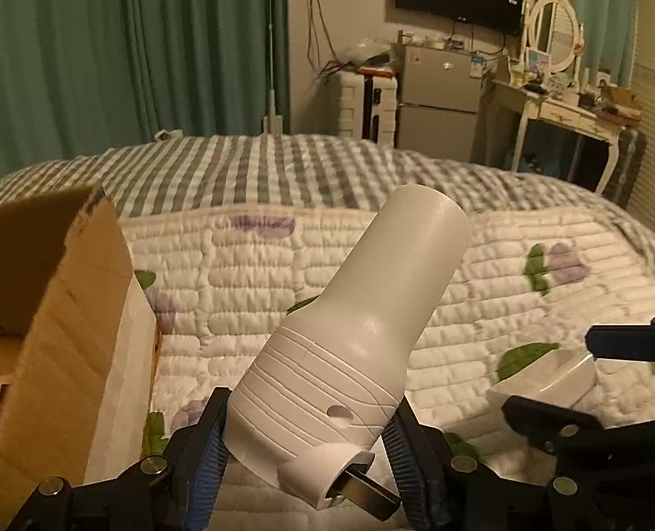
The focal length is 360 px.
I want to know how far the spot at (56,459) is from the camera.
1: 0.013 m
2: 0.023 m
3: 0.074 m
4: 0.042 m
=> 3
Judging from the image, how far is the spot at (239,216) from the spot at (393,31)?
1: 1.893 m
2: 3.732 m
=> 1
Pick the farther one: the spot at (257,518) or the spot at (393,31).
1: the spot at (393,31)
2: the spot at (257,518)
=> 1
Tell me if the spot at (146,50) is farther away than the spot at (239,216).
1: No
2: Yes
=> 2
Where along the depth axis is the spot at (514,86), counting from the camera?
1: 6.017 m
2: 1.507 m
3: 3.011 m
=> 2
